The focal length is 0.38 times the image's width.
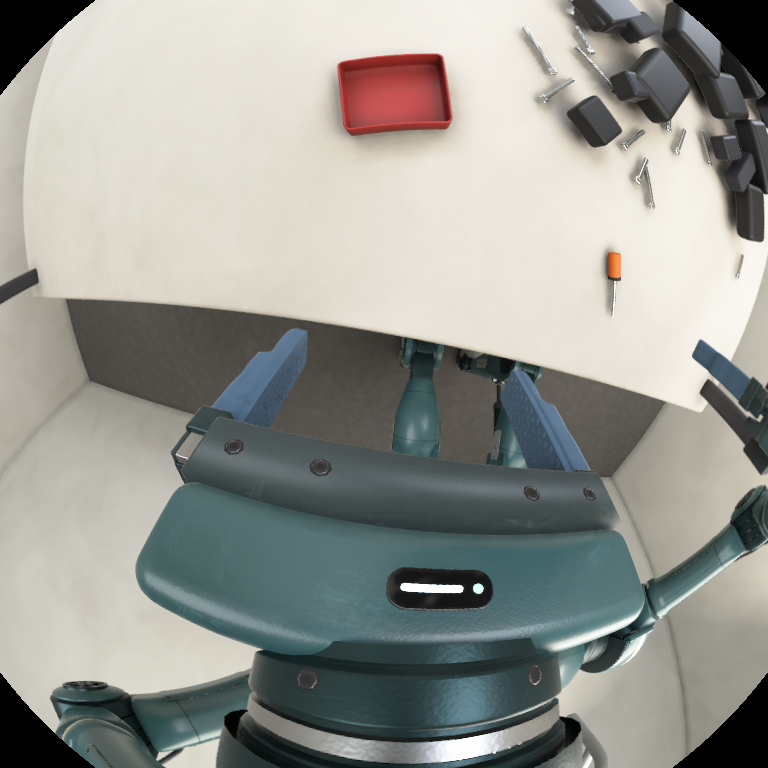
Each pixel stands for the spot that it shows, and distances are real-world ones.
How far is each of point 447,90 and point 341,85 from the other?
12.7 cm

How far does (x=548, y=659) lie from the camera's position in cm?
2.6

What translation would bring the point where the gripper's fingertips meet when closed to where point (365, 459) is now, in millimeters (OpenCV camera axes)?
(-18, 27, -88)

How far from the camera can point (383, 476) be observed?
60mm

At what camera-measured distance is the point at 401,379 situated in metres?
1.328

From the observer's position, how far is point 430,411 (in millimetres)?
655

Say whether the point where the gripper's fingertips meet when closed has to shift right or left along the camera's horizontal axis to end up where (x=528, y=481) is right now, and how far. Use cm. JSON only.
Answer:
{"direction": "right", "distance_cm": 2.3}

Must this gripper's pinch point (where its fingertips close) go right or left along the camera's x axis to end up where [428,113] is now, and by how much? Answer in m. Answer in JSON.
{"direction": "right", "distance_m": 0.043}

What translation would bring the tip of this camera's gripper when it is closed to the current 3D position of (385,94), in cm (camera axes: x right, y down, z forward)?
(-1.2, -36.0, 8.6)

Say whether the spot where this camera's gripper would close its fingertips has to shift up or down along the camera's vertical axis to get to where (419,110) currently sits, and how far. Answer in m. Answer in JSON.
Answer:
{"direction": "up", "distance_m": 0.337}

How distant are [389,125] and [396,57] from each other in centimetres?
10.9

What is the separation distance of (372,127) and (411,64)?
0.406 ft

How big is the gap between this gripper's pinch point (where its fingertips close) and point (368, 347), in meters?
1.111

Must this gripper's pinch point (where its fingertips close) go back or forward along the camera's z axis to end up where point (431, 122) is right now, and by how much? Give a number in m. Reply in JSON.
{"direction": "forward", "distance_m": 0.086}

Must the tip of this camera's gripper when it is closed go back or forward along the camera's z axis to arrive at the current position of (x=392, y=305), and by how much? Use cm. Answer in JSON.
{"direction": "forward", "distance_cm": 25.7}

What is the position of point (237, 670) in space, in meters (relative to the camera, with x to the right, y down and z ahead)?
(-0.521, 1.019, 0.566)

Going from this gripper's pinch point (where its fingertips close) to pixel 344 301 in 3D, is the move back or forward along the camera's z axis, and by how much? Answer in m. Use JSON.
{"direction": "forward", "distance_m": 0.258}

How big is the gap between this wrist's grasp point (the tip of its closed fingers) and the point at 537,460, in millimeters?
80

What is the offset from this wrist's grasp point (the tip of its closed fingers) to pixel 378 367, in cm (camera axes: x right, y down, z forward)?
(-3.9, -6.4, 115.0)

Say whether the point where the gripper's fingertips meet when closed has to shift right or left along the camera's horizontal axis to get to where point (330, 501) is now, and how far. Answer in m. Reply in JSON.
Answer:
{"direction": "left", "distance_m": 0.024}
